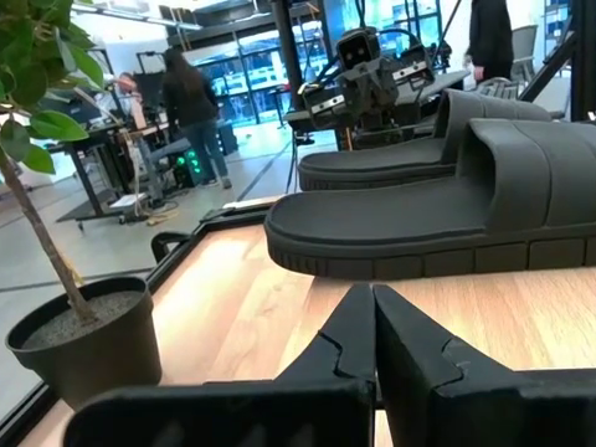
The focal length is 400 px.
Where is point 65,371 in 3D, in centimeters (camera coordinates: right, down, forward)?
(-19.6, 12.6, 35.5)

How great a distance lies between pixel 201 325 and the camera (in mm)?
506

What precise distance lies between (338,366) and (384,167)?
0.291 m

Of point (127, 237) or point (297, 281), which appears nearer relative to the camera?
point (297, 281)

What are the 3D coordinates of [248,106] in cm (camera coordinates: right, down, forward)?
(-62.0, -151.5, 528.8)

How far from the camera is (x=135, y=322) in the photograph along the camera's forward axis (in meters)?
0.378

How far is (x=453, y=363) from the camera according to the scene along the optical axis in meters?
0.061

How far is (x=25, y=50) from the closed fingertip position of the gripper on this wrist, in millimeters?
292

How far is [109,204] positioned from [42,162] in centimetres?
427.8

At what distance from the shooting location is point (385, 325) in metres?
0.082

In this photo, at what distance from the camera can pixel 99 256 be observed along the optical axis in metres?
3.306

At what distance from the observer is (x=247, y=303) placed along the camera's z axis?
531mm

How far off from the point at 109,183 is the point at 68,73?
4320 millimetres

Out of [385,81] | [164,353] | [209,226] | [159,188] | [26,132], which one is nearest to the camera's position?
[26,132]

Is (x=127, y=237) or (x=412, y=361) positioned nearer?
(x=412, y=361)

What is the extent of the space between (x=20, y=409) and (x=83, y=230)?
413.4cm

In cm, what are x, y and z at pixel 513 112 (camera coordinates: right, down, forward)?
(17.5, -9.0, 31.1)

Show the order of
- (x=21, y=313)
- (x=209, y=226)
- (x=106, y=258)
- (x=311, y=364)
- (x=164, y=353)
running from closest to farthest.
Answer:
(x=311, y=364)
(x=164, y=353)
(x=209, y=226)
(x=21, y=313)
(x=106, y=258)

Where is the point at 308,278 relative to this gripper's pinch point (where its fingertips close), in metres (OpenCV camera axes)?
(-0.005, 0.055, 0.443)

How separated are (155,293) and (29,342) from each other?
24.0cm

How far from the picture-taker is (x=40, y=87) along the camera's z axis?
286 millimetres

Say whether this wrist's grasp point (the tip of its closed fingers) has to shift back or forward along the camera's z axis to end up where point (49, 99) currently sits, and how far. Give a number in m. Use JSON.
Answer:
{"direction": "forward", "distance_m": 0.192}

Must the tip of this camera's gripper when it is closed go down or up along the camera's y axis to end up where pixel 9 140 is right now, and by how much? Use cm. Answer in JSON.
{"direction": "up", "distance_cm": 7.4}

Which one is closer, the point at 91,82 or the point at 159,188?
the point at 91,82

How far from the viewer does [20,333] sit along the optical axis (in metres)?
0.392

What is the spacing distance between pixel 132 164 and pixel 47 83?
4.418m

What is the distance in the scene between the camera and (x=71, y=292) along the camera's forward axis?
38.6cm
